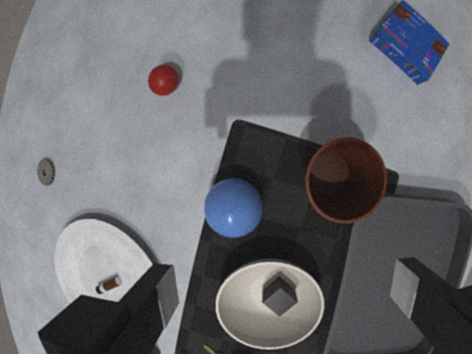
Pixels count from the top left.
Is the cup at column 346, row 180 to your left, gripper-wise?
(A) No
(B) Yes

A

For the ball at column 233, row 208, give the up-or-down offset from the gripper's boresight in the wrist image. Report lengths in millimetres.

2 millimetres up

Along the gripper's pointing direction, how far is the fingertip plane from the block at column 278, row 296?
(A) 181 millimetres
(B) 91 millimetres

A

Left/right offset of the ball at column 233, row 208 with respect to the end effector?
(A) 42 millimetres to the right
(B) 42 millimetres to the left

B

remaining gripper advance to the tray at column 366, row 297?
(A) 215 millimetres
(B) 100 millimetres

A

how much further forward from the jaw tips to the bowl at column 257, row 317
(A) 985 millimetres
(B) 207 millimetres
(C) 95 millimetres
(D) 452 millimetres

B

